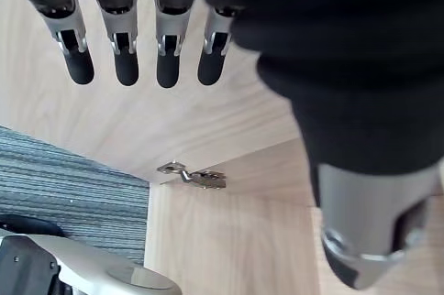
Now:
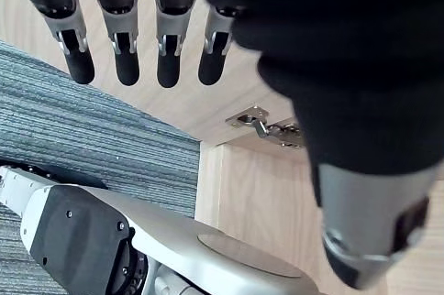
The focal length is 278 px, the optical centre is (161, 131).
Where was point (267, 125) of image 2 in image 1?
[189, 173]
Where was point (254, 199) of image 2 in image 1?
[193, 230]
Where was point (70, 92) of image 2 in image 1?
[26, 145]
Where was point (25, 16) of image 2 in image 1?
out of view
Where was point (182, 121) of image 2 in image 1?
[124, 167]
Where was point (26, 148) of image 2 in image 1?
out of view
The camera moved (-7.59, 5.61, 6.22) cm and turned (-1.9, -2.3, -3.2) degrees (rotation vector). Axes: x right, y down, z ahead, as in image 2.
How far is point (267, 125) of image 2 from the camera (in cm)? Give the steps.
Same point in image 1: (189, 173)
Lens distortion: small
Without the rotation = (189, 173) rotated by (1.9, 2.3, 3.2) degrees = (198, 166)
Shift in x = 198 − 267 = -69 px
Pixels from centre = 198 − 161 = 37 px
Depth = (focal length × move right − pixels from centre × move ahead) / shift = (278 × (-7.59) − 37 × 6.22) / (-69) = (-2110.02 − 230.14) / (-69) = -2340.16 / (-69) = 33.9 cm
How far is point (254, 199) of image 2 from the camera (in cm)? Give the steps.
Same point in image 1: (193, 230)
Lens distortion: small
Without the rotation = (193, 230) rotated by (1.9, 2.3, 3.2) degrees = (199, 222)
Shift in x = 199 − 254 = -55 px
Pixels from centre = 199 − 161 = 38 px
Depth = (focal length × move right − pixels from centre × move ahead) / shift = (278 × (-7.59) − 38 × 6.22) / (-55) = (-2110.02 − 236.36) / (-55) = -2346.38 / (-55) = 42.7 cm
